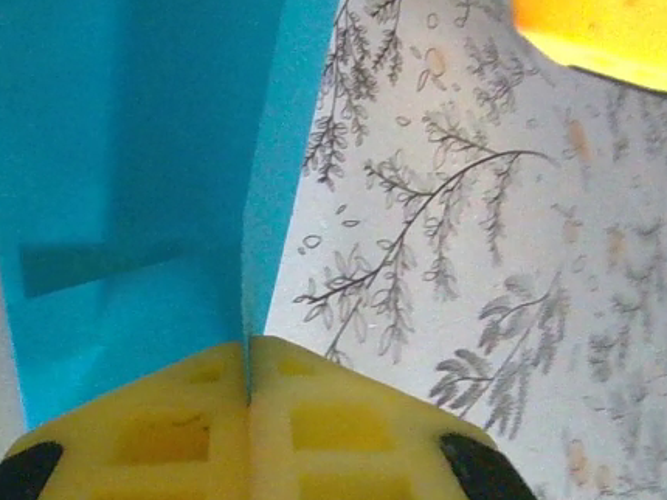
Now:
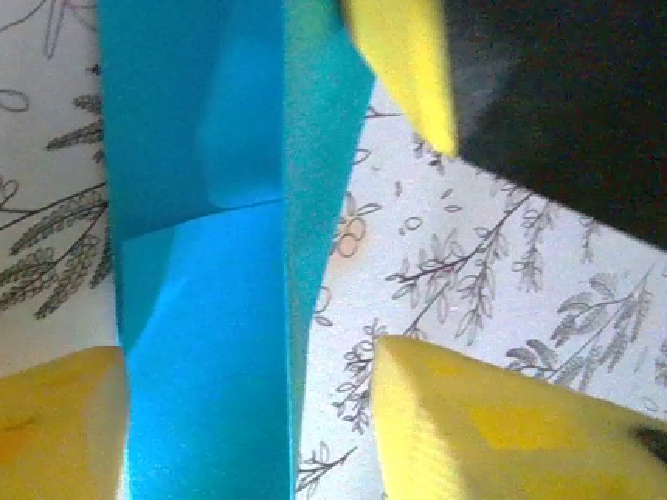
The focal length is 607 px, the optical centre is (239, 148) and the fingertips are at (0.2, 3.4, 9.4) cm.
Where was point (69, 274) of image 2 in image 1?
out of view
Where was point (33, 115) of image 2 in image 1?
out of view
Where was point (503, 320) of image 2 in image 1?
[426, 332]
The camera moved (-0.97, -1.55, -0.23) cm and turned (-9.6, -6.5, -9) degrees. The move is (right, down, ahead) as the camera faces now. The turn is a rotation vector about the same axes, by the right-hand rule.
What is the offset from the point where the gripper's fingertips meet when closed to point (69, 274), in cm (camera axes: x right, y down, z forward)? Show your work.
In image 1: out of view, so can't triangulate
Estimated depth ~ 9.5 cm
Right of the camera = (x - centre x) * depth / focal length = (69 - 239) * 9.5 / 607 = -2.7 cm
Down from the camera = (y - centre y) * depth / focal length = (274 - 148) * 9.5 / 607 = 2.0 cm
Offset = (right, down, depth) - fingertips = (-2.7, 2.0, 9.5) - (0.2, 3.4, 9.4) = (-2.9, -1.4, 0.1) cm
Between the fingers? maybe
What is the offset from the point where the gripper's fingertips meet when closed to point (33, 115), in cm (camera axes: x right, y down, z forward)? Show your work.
In image 1: out of view, so can't triangulate
Estimated depth ~ 9.1 cm
Right of the camera = (x - centre x) * depth / focal length = (33 - 239) * 9.1 / 607 = -3.1 cm
Down from the camera = (y - centre y) * depth / focal length = (115 - 148) * 9.1 / 607 = -0.5 cm
Offset = (right, down, depth) - fingertips = (-3.1, -0.5, 9.1) - (0.2, 3.4, 9.4) = (-3.3, -3.9, -0.3) cm
Between the fingers? no
